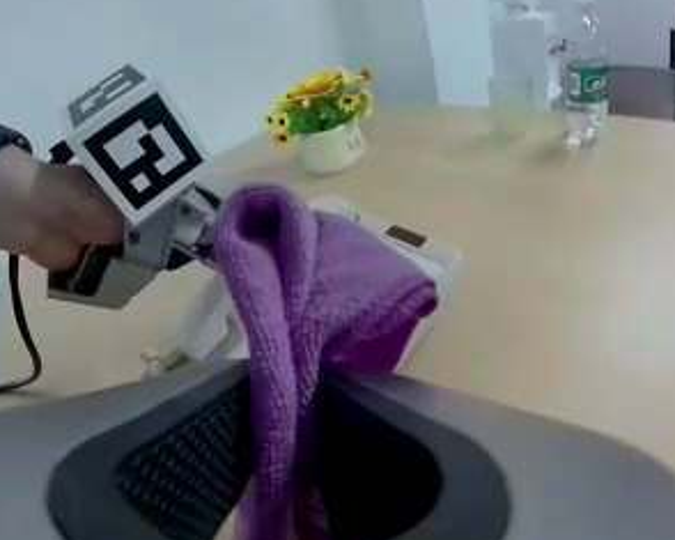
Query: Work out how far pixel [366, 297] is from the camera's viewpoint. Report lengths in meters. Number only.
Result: 0.108
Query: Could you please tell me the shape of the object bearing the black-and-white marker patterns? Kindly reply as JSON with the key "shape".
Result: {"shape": "cube"}
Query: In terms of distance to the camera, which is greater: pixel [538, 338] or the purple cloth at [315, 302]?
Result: pixel [538, 338]
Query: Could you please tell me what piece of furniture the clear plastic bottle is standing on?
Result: A table.
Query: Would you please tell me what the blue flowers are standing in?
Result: The flowers are actually yellow; they're in a pot.
